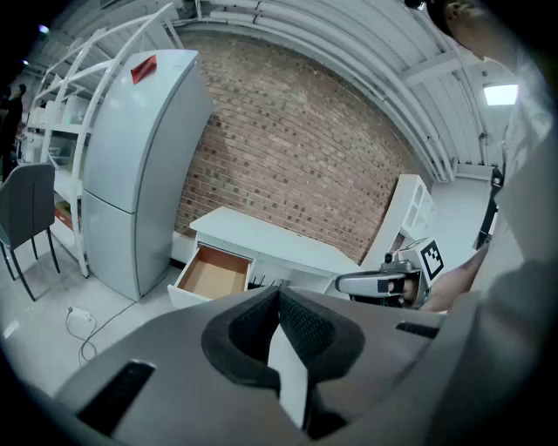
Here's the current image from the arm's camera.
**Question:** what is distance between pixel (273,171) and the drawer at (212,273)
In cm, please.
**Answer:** 90.6 centimeters

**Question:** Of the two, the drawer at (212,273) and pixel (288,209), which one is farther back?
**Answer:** pixel (288,209)

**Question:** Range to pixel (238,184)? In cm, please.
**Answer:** 107.0 centimeters

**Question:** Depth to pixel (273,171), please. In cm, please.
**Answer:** 109.5 centimeters

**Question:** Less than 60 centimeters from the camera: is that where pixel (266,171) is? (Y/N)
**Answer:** N

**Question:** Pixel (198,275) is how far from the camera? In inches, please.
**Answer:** 23.5 inches

